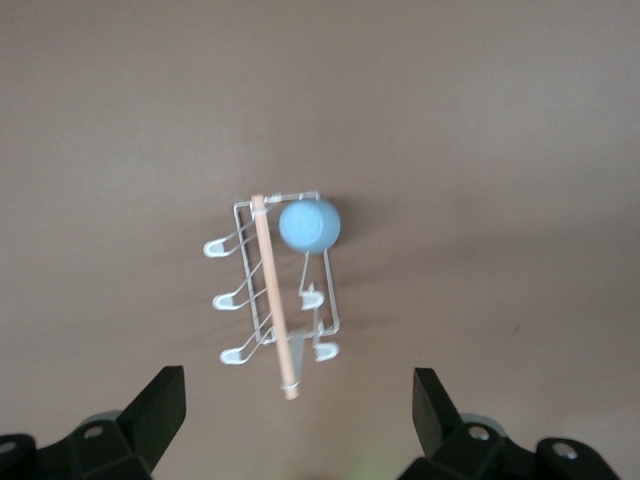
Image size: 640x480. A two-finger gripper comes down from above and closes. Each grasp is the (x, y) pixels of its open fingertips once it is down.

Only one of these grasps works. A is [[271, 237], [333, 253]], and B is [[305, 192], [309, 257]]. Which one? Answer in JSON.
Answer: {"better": "B", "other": "slips"}

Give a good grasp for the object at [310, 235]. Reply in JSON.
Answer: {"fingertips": [[273, 216], [341, 233]]}

